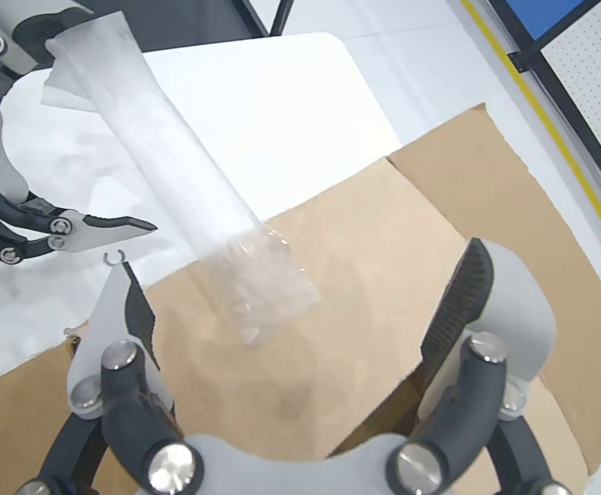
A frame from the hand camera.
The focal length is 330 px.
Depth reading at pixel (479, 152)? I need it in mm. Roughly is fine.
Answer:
277 mm.
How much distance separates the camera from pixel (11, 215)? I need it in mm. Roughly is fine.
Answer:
208 mm.
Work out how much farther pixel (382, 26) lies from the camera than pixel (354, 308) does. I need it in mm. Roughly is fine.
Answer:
1248 mm.
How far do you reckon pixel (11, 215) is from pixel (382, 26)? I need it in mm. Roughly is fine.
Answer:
1688 mm.
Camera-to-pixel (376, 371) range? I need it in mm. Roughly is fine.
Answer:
191 mm.
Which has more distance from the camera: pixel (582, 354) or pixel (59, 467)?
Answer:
Pixel (582, 354).
